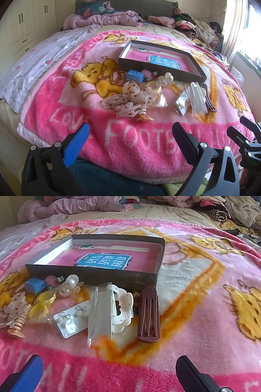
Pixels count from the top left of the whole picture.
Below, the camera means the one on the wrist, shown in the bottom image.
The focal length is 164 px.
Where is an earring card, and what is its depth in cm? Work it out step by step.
Position in the image: (71, 320)
Opposite edges: (58, 328), (88, 314)
Span in pixels = sqrt((88 - 58)^2 + (328 - 314)^2) = 33 px
True span ≈ 5.1 cm
Distance from the camera = focal length * true span / span in pixels = 164 * 5.1 / 33 = 25.3 cm
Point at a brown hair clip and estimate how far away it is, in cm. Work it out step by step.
Position in the image: (149, 315)
Opposite edges: (138, 313), (159, 313)
Span in pixels = 159 - 138 = 21 px
True span ≈ 3.2 cm
Distance from the camera = focal length * true span / span in pixels = 164 * 3.2 / 21 = 25.0 cm
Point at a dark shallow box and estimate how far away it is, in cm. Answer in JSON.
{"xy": [101, 274], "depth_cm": 29.3}
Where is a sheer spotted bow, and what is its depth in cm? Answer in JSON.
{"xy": [10, 311], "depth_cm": 23.3}
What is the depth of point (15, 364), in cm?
21.0
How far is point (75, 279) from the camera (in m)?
0.293
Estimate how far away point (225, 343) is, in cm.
19.3
